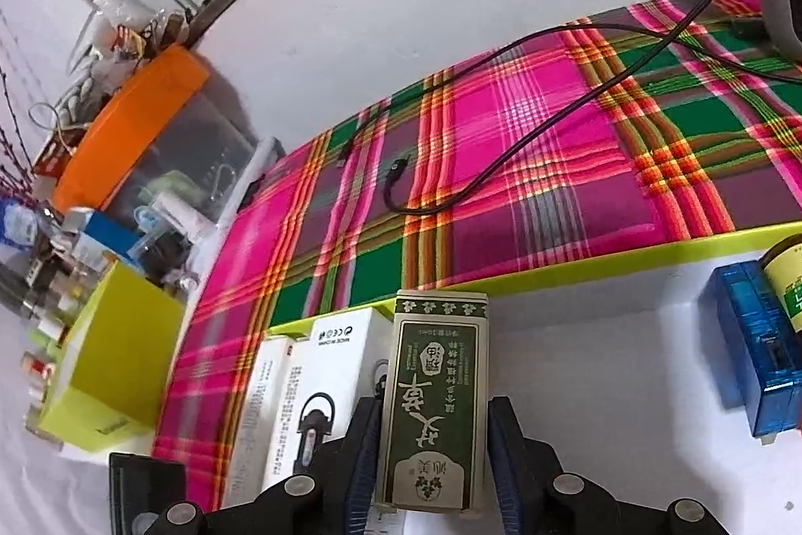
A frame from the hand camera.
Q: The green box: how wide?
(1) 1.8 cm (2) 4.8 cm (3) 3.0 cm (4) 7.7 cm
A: 3
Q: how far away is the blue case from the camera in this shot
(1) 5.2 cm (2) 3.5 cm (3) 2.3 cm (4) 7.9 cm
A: 4
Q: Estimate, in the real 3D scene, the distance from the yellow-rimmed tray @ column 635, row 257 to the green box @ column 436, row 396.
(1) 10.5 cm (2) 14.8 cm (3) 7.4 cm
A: 3
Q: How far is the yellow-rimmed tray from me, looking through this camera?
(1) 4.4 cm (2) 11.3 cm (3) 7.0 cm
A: 2
